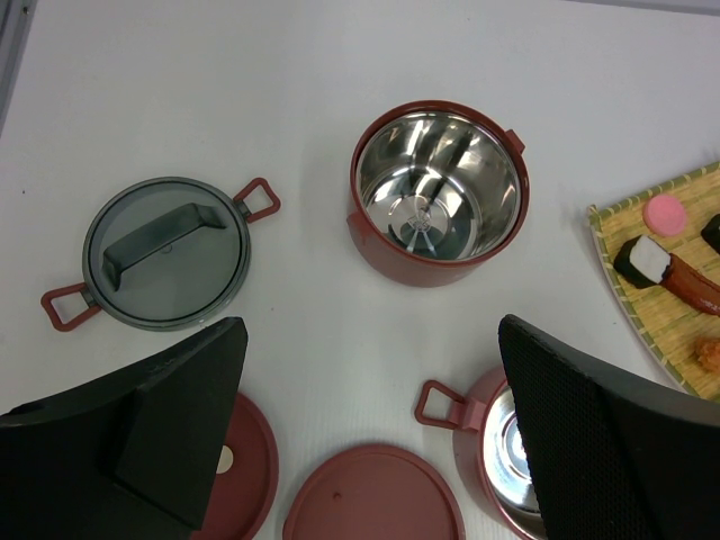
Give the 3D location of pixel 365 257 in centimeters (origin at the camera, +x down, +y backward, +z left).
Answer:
(-1.2, -39.9, 0.1)

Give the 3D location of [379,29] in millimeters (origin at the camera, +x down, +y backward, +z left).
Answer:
(-275, -498, -16)

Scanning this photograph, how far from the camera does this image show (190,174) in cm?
42.6

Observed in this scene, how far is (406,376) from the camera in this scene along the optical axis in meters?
0.39

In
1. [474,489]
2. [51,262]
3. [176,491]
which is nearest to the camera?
[176,491]

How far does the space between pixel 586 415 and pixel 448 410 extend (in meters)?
0.32

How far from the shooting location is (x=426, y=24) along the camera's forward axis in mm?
507

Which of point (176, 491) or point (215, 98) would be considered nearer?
point (176, 491)

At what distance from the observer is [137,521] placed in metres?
0.09

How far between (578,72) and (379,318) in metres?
0.38

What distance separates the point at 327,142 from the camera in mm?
451

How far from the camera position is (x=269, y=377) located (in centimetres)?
38.2

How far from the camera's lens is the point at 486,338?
410 millimetres

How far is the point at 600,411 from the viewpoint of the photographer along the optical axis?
0.272 ft

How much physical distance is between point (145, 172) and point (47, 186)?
89 millimetres

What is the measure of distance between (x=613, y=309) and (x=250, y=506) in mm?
377

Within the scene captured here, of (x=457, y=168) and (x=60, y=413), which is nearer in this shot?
(x=60, y=413)
